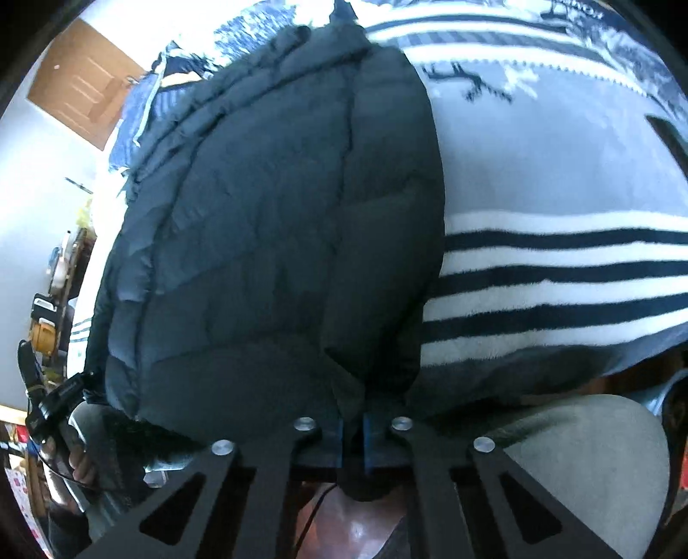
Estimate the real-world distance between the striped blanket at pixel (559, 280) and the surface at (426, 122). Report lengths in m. ~0.130 metres
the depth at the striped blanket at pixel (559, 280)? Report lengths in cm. ~11.2 centimetres
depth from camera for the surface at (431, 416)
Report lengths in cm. ~11.9 centimetres
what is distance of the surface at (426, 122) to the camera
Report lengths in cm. ~14.3 centimetres
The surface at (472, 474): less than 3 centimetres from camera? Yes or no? No
